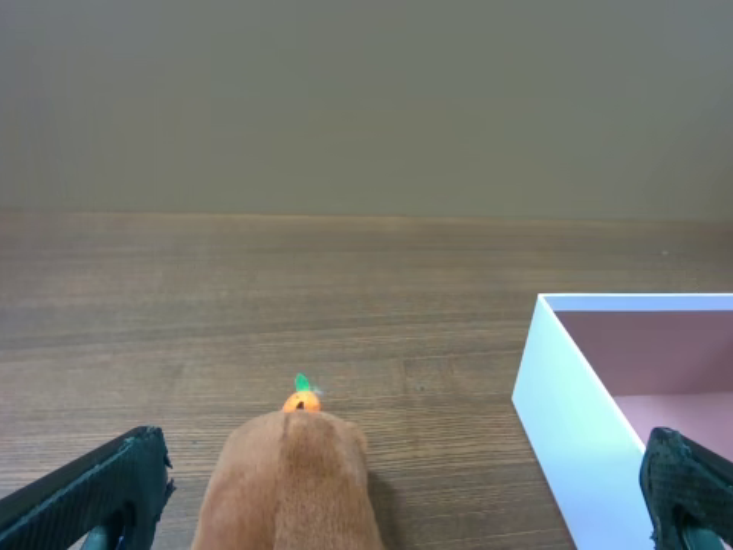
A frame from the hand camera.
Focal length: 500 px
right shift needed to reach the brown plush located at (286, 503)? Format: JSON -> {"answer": false}
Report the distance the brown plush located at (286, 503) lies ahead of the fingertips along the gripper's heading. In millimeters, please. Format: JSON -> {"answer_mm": 55}
